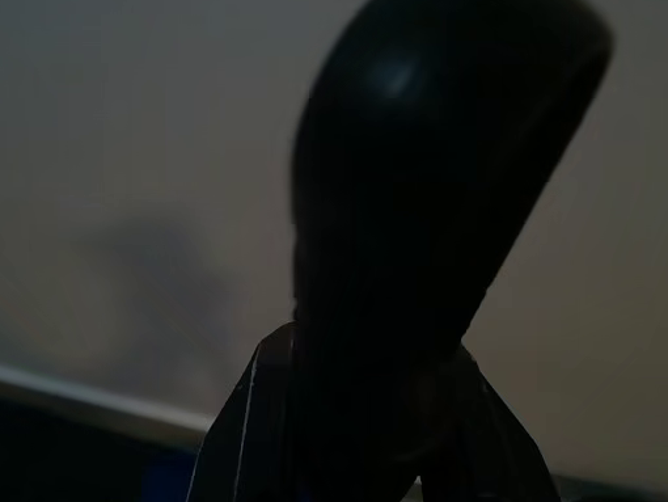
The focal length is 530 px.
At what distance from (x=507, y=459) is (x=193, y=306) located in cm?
43.3

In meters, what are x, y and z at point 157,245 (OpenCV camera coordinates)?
(-0.142, -0.005, 0.421)

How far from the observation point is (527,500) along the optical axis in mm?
66

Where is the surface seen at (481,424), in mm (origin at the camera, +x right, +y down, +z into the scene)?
(19, 23, 72)

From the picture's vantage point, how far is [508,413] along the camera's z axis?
0.08 metres

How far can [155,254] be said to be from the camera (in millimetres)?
431

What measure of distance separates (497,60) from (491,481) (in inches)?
1.93

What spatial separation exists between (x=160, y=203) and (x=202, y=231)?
37mm

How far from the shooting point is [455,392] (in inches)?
2.99

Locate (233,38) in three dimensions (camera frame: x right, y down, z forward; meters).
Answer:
(-0.054, -0.114, 0.281)

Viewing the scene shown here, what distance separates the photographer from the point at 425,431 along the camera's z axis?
71 mm

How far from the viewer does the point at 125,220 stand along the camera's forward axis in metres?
0.41

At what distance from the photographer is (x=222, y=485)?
2.49 inches

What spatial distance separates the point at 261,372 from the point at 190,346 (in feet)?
1.57

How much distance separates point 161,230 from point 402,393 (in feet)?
1.22

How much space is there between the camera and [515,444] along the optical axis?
0.235ft

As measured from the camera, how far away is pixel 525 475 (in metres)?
0.07
